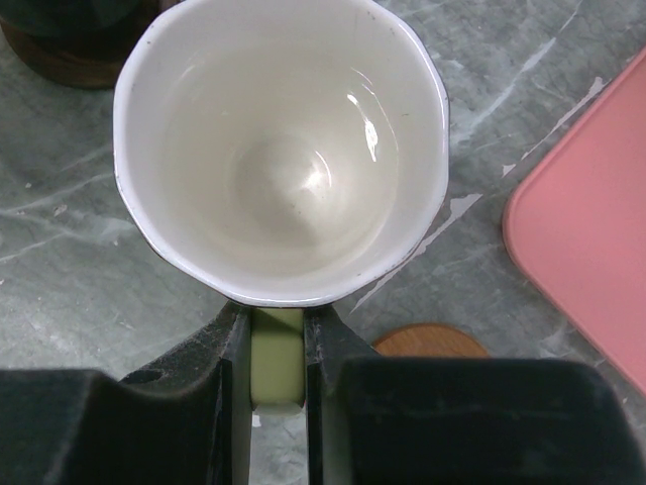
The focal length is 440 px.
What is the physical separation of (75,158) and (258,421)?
0.165 metres

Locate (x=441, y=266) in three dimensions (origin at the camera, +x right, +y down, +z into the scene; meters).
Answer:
(0.066, 0.013, 0.248)

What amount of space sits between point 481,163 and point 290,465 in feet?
0.646

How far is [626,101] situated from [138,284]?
305 mm

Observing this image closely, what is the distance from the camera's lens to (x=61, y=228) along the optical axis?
21.3cm

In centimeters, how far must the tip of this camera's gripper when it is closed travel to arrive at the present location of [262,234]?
2.9

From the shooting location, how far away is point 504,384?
0.110 feet

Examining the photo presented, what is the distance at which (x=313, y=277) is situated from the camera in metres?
0.113

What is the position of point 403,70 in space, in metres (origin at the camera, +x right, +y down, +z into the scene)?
(0.020, -0.044, 0.113)

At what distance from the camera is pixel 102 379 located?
3.6 centimetres

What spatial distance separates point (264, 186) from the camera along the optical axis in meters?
0.133

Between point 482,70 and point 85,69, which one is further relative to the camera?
point 482,70

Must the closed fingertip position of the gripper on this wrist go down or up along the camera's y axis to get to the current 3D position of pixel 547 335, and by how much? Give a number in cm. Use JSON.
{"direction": "down", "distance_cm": 3.6}

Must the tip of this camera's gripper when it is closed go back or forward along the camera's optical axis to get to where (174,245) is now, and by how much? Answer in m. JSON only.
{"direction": "back", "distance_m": 0.043}

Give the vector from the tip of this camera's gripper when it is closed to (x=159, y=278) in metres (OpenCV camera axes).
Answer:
(-0.070, 0.000, 0.071)

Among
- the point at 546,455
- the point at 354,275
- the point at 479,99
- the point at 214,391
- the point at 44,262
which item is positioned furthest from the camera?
the point at 479,99

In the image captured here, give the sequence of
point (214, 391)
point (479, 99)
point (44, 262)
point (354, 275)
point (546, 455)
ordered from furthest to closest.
point (479, 99), point (44, 262), point (354, 275), point (214, 391), point (546, 455)

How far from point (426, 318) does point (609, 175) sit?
0.471ft

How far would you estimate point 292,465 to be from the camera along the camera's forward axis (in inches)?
8.83

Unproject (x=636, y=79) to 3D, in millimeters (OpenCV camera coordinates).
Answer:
(194, -101, 278)

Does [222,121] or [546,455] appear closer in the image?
[546,455]

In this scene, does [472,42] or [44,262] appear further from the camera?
[472,42]

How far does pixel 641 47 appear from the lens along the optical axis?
0.285m

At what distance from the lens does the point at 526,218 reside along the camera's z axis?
256 millimetres

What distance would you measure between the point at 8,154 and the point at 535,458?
0.257 meters

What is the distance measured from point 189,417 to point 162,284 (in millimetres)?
182

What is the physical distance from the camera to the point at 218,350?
87mm
